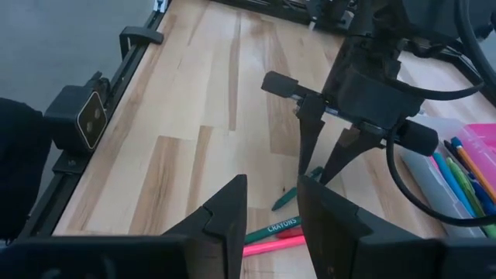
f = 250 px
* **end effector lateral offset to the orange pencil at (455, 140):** Right 31 cm.
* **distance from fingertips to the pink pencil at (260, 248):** 14 cm.
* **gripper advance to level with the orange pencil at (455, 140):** 27 cm.
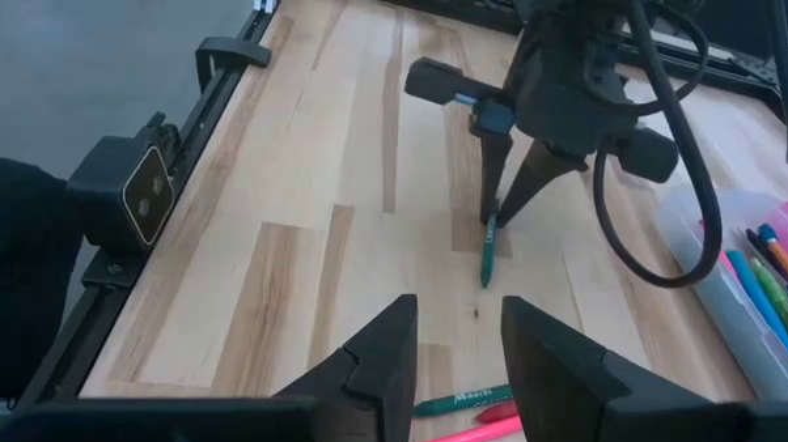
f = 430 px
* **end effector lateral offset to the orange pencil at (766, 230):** Right 31 cm.
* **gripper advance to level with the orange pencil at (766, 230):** 27 cm.
